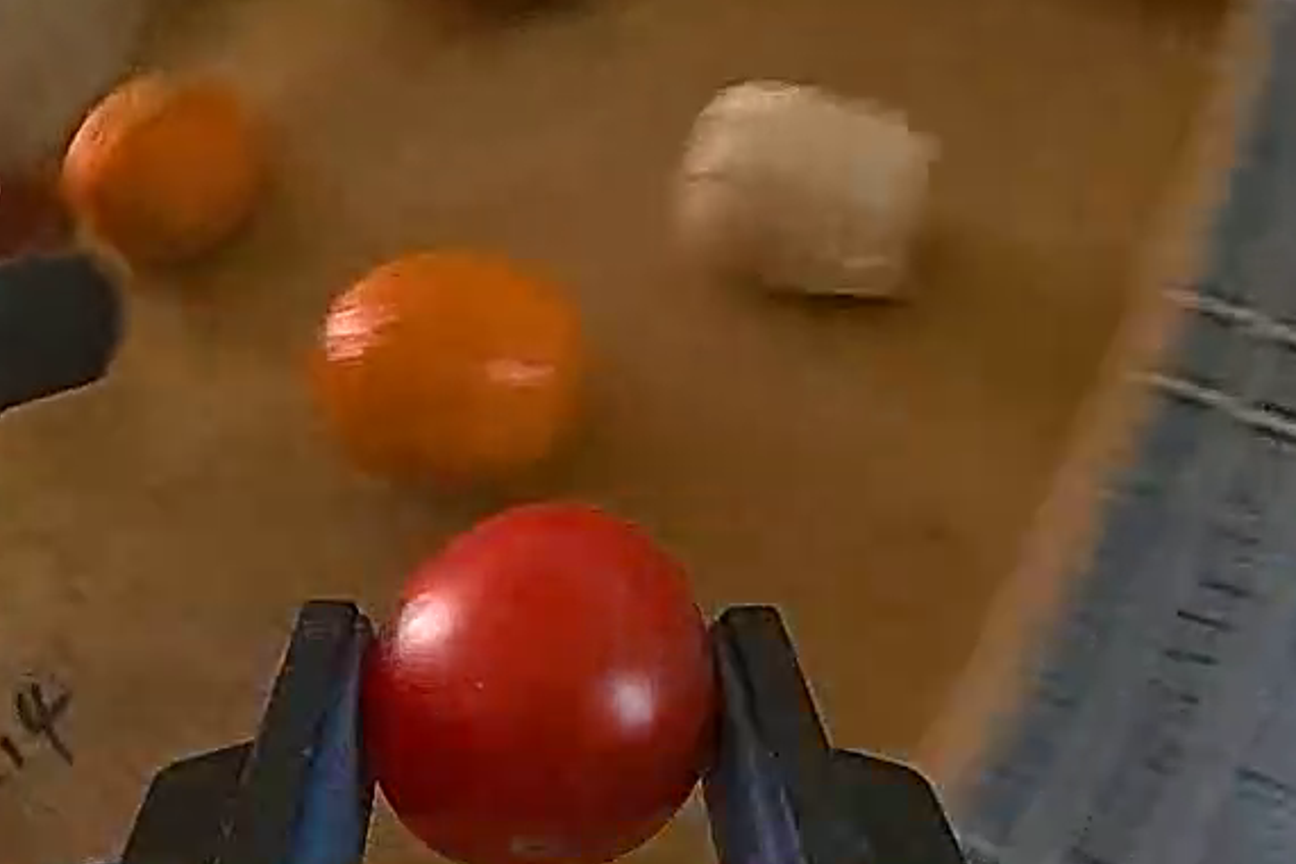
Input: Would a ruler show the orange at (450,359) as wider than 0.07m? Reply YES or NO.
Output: NO
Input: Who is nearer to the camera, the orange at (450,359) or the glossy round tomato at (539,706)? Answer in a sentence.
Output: Of the orange at (450,359) and the glossy round tomato at (539,706), nearest the camera position is the glossy round tomato.
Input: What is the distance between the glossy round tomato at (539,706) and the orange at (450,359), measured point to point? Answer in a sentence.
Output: The direct distance between the glossy round tomato at (539,706) and the orange at (450,359) works out to 7.3cm.
